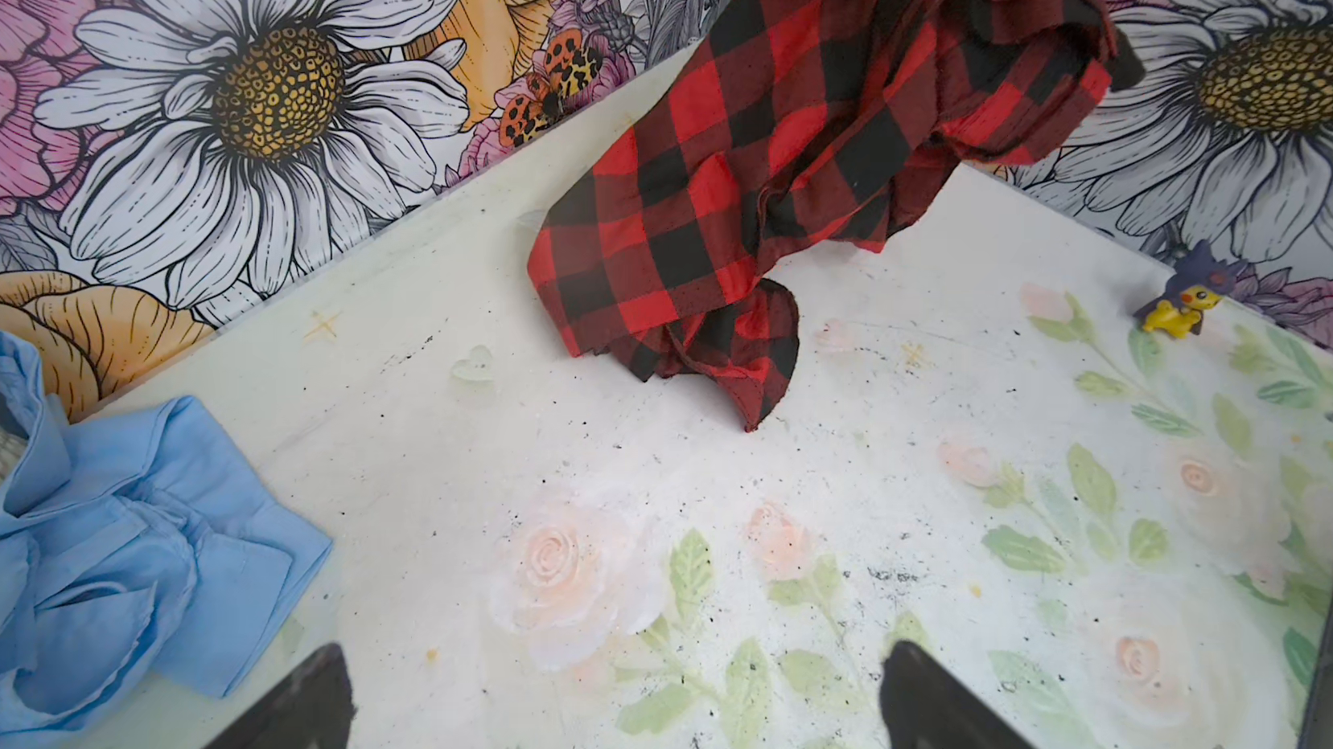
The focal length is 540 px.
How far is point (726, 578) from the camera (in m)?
0.352
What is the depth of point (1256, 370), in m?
0.441
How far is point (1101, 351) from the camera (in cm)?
44.8
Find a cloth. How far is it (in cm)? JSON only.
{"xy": [866, 74], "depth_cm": 33.7}
